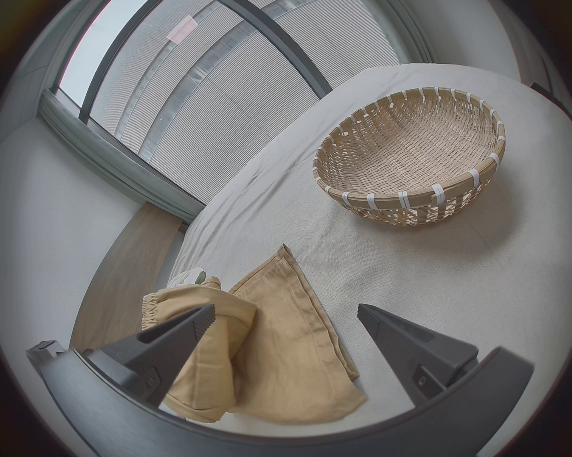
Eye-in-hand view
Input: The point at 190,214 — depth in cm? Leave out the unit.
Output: 126.5
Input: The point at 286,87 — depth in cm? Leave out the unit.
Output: 85.9
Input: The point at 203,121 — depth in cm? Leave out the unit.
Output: 91.8
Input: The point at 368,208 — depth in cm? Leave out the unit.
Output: 13.9
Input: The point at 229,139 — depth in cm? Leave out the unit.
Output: 104.0
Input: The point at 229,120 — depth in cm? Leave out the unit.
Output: 95.3
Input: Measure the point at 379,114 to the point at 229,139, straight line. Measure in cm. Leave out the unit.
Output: 111.5
